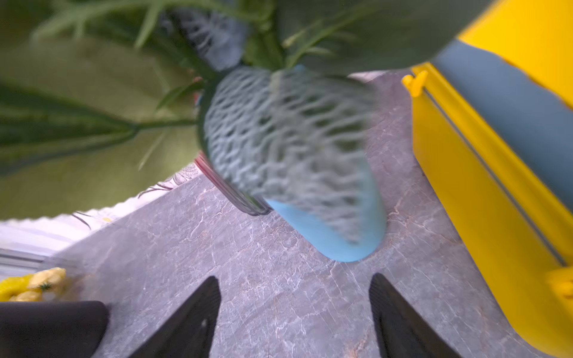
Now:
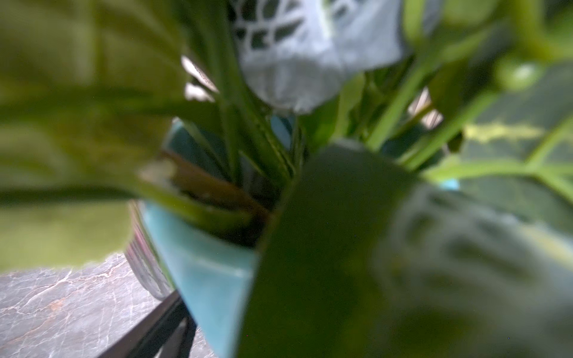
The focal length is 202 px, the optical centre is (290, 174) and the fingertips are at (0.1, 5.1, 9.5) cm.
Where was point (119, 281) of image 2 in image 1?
[228, 214]
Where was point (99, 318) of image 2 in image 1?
[226, 233]
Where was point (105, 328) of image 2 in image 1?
[231, 237]
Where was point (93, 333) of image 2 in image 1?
[227, 241]
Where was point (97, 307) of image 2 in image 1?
[223, 229]
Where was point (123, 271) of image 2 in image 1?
[228, 208]
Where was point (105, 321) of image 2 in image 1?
[229, 234]
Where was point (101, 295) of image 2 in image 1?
[222, 223]
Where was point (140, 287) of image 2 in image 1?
[240, 213]
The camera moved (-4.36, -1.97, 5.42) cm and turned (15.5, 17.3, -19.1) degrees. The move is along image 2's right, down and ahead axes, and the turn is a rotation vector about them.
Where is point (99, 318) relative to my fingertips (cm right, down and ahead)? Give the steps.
Same point in image 1: (226, 233)
Lens distortion: small, but non-square pixels can throw off triangulation
Depth ≈ 21.6 cm
Right of the camera ≈ -20.5 cm
Down from the camera ≈ 14.4 cm
Offset = (right, down, depth) - fingertips = (-20.5, 14.4, 21.6) - (0.1, 5.1, 9.5) = (-20.6, 9.3, 12.1) cm
Would closing now pinch that exact spot? no
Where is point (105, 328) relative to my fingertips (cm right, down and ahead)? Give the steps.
Same point in image 1: (231, 237)
Lens distortion: small, but non-square pixels can throw off triangulation
Depth ≈ 20.9 cm
Right of the camera ≈ -19.1 cm
Down from the camera ≈ 14.9 cm
Offset = (right, down, depth) - fingertips = (-19.1, 14.9, 20.9) - (0.1, 5.1, 9.5) = (-19.2, 9.8, 11.4) cm
Would closing now pinch that exact spot? no
